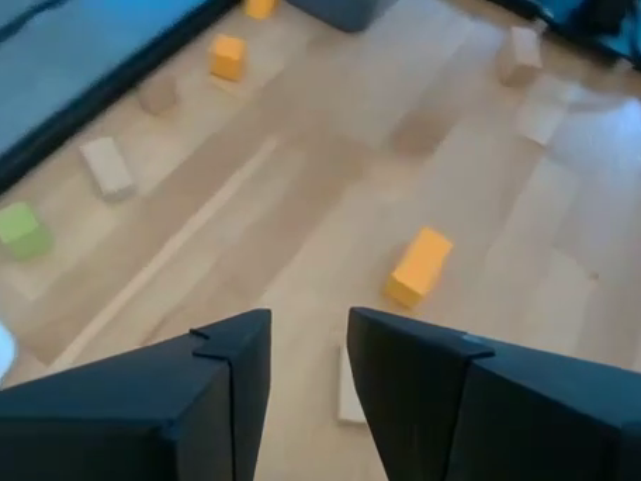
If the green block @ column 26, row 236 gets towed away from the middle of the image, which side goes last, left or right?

Right

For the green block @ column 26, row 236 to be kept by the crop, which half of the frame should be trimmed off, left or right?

Right

